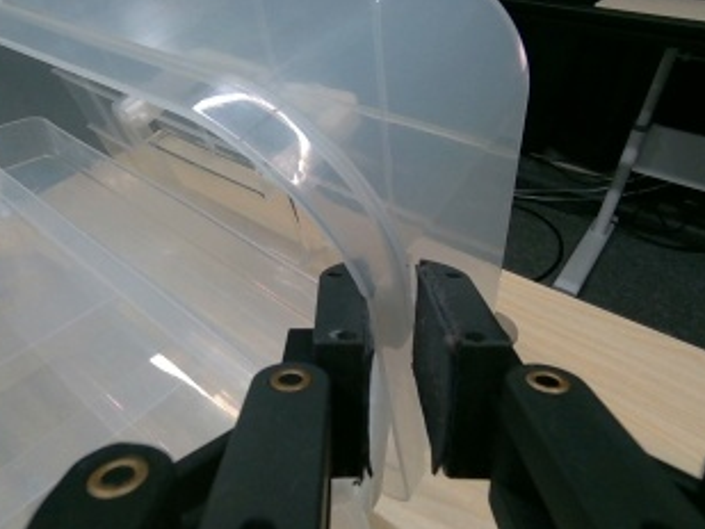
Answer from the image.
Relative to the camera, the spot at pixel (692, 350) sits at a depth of 422 millimetres.
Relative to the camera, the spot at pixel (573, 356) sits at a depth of 413 millimetres.
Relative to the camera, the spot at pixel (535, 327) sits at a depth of 438 millimetres.
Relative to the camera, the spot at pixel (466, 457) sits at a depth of 78 millimetres.
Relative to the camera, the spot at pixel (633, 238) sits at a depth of 1663 millimetres.
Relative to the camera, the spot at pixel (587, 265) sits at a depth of 1504 millimetres.
